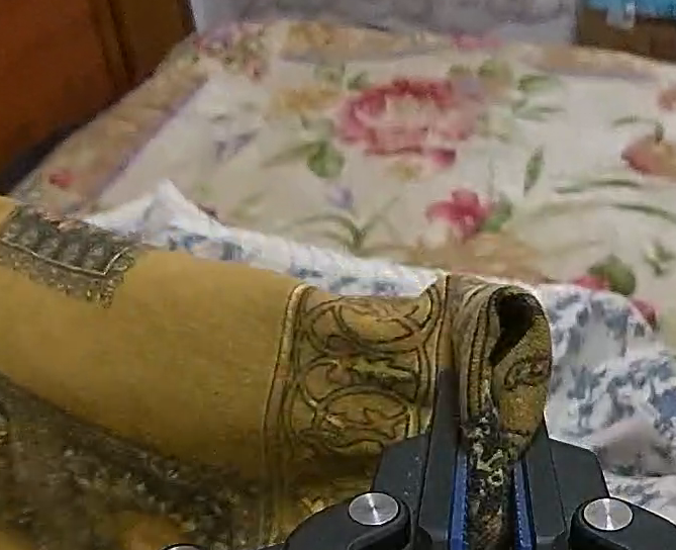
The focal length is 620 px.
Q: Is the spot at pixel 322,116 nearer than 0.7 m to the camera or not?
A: no
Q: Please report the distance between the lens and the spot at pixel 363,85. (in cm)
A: 117.1 cm
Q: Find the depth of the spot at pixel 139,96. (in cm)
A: 117.5 cm
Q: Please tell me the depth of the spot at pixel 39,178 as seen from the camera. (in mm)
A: 944 mm
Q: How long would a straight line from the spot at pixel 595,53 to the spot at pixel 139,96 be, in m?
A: 0.936 m
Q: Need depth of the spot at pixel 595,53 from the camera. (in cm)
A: 115.4 cm
